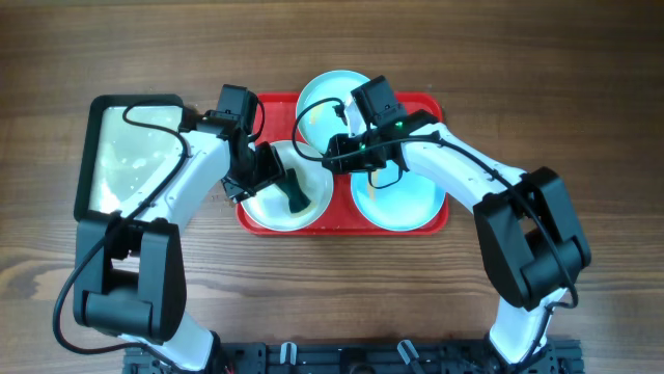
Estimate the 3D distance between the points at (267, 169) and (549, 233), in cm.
44.9
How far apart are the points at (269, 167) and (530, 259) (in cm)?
44.6
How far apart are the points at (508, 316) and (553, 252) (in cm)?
14.4
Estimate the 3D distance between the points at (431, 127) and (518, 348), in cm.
31.7
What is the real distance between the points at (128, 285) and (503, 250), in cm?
37.2
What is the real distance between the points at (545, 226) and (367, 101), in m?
0.324
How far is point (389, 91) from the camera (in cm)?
70.7
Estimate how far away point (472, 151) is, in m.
0.564
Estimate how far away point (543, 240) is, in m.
0.498
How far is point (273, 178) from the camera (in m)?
0.784
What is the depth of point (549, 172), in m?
0.486
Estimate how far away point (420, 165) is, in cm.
62.6
